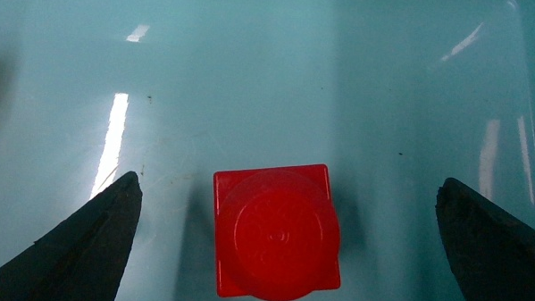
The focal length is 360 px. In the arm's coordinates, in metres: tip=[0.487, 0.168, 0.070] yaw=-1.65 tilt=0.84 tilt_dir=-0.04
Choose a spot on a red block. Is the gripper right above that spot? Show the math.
Red block: at (275, 233)
Where the gripper would land: (287, 188)
Offset right in the image ≈ -0.003 m
Offset up in the image ≈ -0.011 m
Image right, in the arm's axes = (cos(yaw), sin(yaw)) = (cos(-1.65), sin(-1.65)) = (-0.079, -0.997)
Image up, in the arm's axes = (-sin(yaw), cos(yaw)) = (0.997, -0.079)
Move = offset right × image right + offset up × image up = -0.003 × (-0.079, -0.997) + (-0.011) × (0.997, -0.079) = (-0.011, 0.004) m
Goal = tip + move = (0.487, 0.168) + (-0.011, 0.004) = (0.476, 0.172) m
Length of the move = √((-0.011)² + 0.004²) = 0.012 m
Lined up (within 0.02 m)? 0.012 < 0.02, so yes
